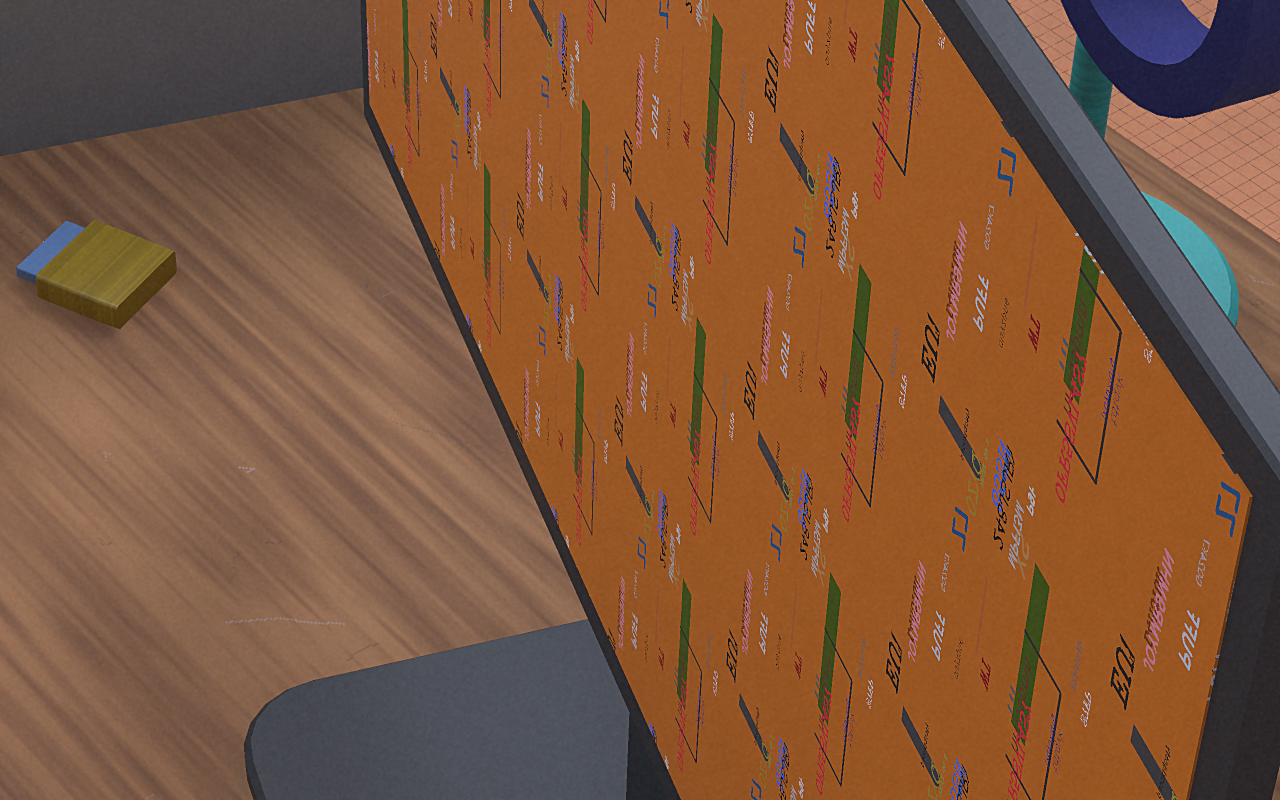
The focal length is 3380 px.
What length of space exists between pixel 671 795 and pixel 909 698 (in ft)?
0.652

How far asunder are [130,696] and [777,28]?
409mm

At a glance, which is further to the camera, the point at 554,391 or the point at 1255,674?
the point at 554,391

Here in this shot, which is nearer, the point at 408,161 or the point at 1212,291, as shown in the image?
the point at 408,161

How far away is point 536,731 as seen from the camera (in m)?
0.937

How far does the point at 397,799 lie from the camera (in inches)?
36.14

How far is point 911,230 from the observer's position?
1.869 ft

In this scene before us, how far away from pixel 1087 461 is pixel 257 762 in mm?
455

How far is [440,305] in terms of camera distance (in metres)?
1.084

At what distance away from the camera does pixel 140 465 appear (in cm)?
102.5

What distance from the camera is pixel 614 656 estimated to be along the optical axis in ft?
2.749

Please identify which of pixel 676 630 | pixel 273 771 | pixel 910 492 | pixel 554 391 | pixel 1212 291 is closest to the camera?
pixel 910 492

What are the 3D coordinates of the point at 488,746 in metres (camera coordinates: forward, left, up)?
(0.933, 0.042, -0.096)

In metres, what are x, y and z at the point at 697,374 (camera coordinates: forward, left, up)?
(0.713, -0.012, 0.005)

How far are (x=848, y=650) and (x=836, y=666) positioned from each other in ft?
0.034

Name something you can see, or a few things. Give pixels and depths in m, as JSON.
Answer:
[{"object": "plug", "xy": [98, 271], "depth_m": 1.076}]

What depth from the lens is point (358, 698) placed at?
94.5 cm

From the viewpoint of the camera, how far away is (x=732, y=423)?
696 millimetres
